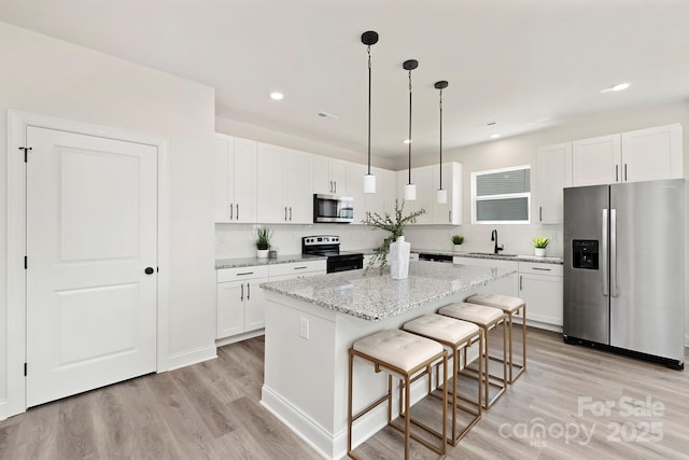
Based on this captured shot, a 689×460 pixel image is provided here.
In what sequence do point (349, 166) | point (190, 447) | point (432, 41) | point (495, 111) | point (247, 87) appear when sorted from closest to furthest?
point (190, 447), point (432, 41), point (247, 87), point (495, 111), point (349, 166)

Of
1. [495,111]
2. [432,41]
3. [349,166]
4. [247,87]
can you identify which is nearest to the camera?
[432,41]

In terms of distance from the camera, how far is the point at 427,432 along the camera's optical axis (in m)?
2.00

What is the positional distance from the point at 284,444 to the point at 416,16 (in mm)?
2850

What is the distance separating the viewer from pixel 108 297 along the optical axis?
101 inches

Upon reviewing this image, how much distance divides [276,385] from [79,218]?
79.0 inches

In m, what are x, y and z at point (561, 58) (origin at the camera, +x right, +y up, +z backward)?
(1.78, 1.40, -2.52)

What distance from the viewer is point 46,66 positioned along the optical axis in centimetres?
229

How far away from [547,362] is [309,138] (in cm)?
422

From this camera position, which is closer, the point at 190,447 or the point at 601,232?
the point at 190,447

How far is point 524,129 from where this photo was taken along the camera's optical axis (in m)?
4.36

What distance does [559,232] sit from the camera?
14.0ft

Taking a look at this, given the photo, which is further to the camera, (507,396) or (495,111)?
(495,111)

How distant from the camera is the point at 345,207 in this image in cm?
496

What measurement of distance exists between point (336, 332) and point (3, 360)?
7.76ft

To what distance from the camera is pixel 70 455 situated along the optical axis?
5.87 feet

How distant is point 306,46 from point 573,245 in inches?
138

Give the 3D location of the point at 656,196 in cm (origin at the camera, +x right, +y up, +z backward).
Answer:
(306, 33, -302)

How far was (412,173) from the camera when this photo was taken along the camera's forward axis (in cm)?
573

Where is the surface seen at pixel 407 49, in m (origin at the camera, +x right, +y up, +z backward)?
(0.49, 1.41, -2.40)

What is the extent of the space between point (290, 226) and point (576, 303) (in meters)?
3.77

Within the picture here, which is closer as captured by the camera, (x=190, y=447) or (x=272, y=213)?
(x=190, y=447)

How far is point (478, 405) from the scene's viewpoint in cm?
219
